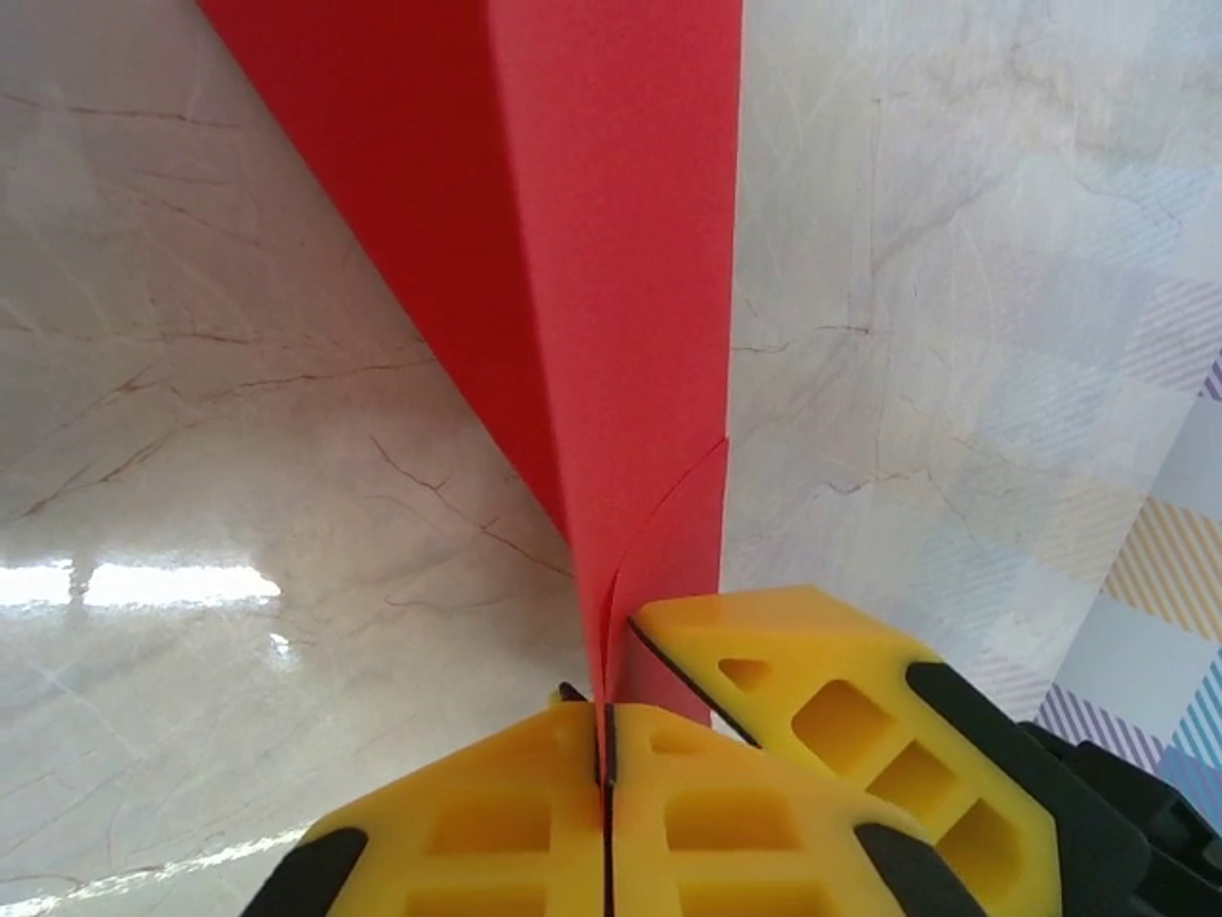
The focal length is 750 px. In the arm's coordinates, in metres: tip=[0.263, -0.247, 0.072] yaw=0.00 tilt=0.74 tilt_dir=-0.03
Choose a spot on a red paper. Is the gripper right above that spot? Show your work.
Red paper: pixel (524, 157)
Spot straight below the gripper: (391, 559)
Gap right in the image ≈ 0.024 m
Gap up in the image ≈ 0.063 m
Image right, in the arm's axes = (cos(yaw), sin(yaw)) = (cos(0.00), sin(0.00)) = (1.000, 0.000)
Image up, in the arm's axes = (-sin(yaw), cos(yaw)) = (0.000, 1.000)
Move = gap right × image right + gap up × image up = 0.024 × (1.000, 0.000) + 0.063 × (0.000, 1.000) = (0.024, 0.063) m
New position = tip + move = (0.263, -0.247) + (0.024, 0.063) = (0.287, -0.184) m
Length of the move = √(0.024² + 0.063²) = 0.067 m
Lined up (within 0.02 m)? 0.067 ≥ 0.02, so no
